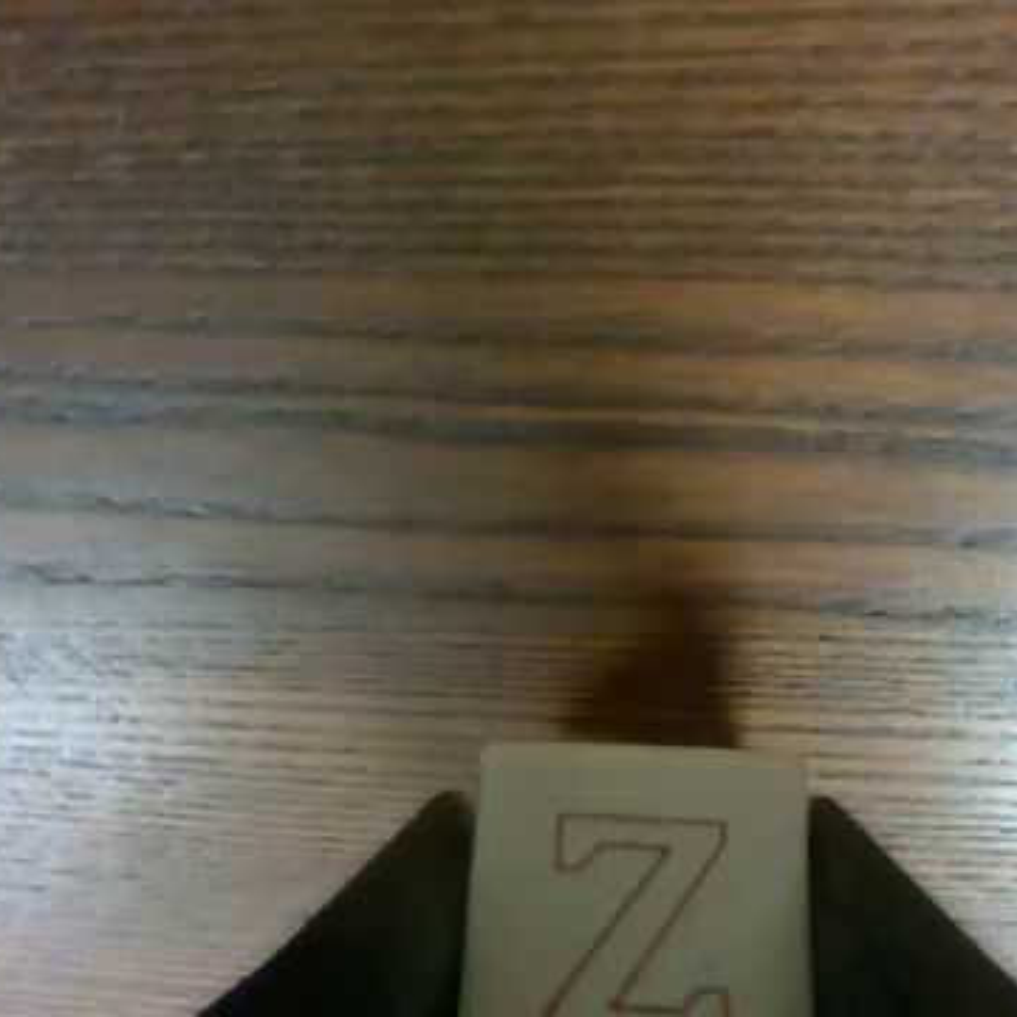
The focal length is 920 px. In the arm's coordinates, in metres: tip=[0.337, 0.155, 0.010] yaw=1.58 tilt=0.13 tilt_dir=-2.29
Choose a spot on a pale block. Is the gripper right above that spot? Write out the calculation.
Pale block: pixel (642, 843)
Spot straight below the gripper: (628, 841)
Offset right in the image ≈ 0.002 m
Offset up in the image ≈ 0.006 m
Image right, in the arm's axes = (cos(yaw), sin(yaw)) = (cos(1.58), sin(1.58)) = (-0.009, 1.000)
Image up, in the arm's axes = (-sin(yaw), cos(yaw)) = (-1.000, -0.009)
Move = offset right × image right + offset up × image up = 0.002 × (-0.009, 1.000) + 0.006 × (-1.000, -0.009) = (-0.006, 0.002) m
Target = tip + move = (0.337, 0.155) + (-0.006, 0.002) = (0.331, 0.157) m
Length of the move = √((-0.006)² + 0.002²) = 0.006 m
Lined up (within 0.02 m)? 0.006 < 0.02, so yes
